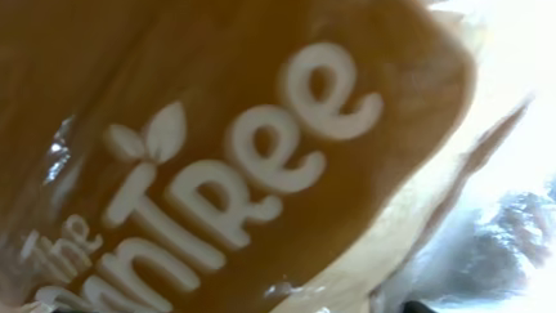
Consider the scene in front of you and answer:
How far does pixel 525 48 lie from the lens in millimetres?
78

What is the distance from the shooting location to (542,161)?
8.6cm

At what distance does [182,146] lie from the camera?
0.214 feet

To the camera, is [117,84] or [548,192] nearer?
[117,84]

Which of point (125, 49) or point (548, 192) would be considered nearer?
point (125, 49)

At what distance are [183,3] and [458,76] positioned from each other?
0.048 metres

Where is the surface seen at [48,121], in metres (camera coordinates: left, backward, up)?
(0.037, -0.064, 0.006)

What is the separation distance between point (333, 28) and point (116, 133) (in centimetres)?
3.7

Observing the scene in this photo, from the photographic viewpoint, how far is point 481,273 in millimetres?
92

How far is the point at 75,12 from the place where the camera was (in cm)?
6.1

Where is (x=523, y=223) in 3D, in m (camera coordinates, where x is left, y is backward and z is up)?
(-0.051, -0.090, -0.014)

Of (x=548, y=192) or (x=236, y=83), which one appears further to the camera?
(x=548, y=192)

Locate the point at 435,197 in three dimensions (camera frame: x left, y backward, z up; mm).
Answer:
(-30, -81, -8)

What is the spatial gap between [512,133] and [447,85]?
2.0cm

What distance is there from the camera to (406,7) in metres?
0.068

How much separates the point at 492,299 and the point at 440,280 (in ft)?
0.046

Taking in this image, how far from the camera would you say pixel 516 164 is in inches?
3.38

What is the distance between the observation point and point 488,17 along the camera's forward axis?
2.90 inches

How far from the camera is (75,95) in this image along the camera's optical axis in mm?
63

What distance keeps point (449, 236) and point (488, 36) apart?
39 millimetres

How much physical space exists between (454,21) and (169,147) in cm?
5.1
